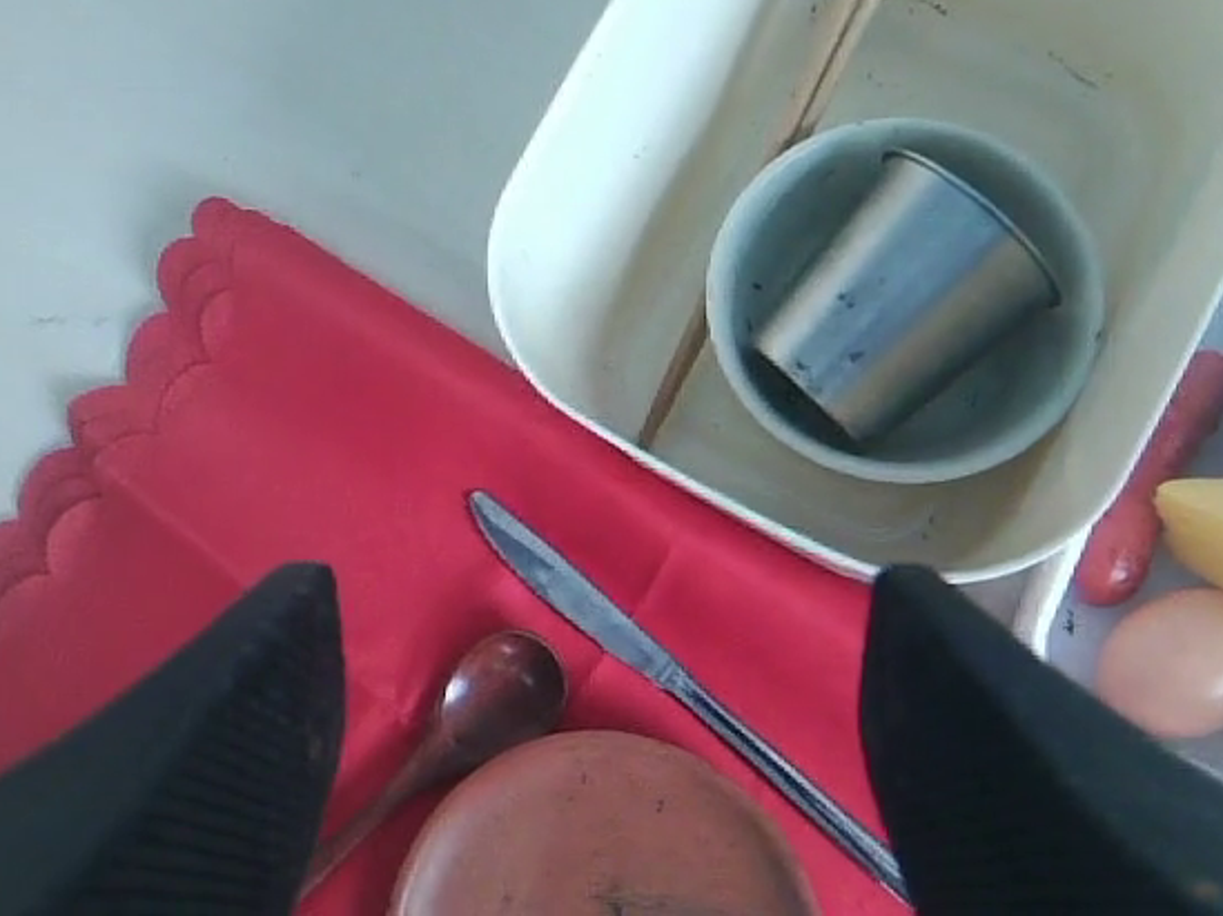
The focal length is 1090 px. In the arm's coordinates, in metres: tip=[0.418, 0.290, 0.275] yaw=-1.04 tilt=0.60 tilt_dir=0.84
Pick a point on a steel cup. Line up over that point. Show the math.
Steel cup: pixel (896, 293)
Going straight down, the gripper lands at: (747, 601)
Gap right in the image ~ 0.051 m
Gap up in the image ~ 0.097 m
Image right, in the arm's axes = (cos(yaw), sin(yaw)) = (cos(-1.04), sin(-1.04)) = (0.506, -0.862)
Image up, in the arm's axes = (-sin(yaw), cos(yaw)) = (0.862, 0.506)
Move = gap right * image right + gap up * image up = 0.051 * (0.506, -0.862) + 0.097 * (0.862, 0.506) = (0.109, 0.005) m
Goal = tip + move = (0.418, 0.290) + (0.109, 0.005) = (0.527, 0.295) m
Length of the move = sqrt(0.109**2 + 0.005**2) = 0.109 m
Lined up to begin with (within 0.02 m)? 0.109 >= 0.02, so no
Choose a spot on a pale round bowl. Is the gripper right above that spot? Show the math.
Pale round bowl: pixel (740, 301)
Going straight down, the gripper lands at: (747, 601)
Gap right in the image ~ 0.000 m
Gap up in the image ~ 0.104 m
Image right, in the arm's axes = (cos(yaw), sin(yaw)) = (cos(-1.04), sin(-1.04)) = (0.506, -0.862)
Image up, in the arm's axes = (-sin(yaw), cos(yaw)) = (0.862, 0.506)
Move = gap right * image right + gap up * image up = 0.000 * (0.506, -0.862) + 0.104 * (0.862, 0.506) = (0.090, 0.053) m
Goal = tip + move = (0.418, 0.290) + (0.090, 0.053) = (0.508, 0.343) m
Length of the move = sqrt(0.090**2 + 0.053**2) = 0.104 m
Lined up (within 0.02 m)? 0.104 >= 0.02, so no
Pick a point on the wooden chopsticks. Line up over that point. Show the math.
Wooden chopsticks: pixel (825, 52)
Going straight down, the gripper lands at: (747, 601)
Gap right in the image ~ 0.034 m
Gap up in the image ~ 0.220 m
Image right, in the arm's axes = (cos(yaw), sin(yaw)) = (cos(-1.04), sin(-1.04)) = (0.506, -0.862)
Image up, in the arm's axes = (-sin(yaw), cos(yaw)) = (0.862, 0.506)
Move = gap right * image right + gap up * image up = 0.034 * (0.506, -0.862) + 0.220 * (0.862, 0.506) = (0.207, 0.082) m
Goal = tip + move = (0.418, 0.290) + (0.207, 0.082) = (0.625, 0.372) m
Length of the move = sqrt(0.207**2 + 0.082**2) = 0.223 m
Lined up to begin with (within 0.02 m)? 0.223 >= 0.02, so no
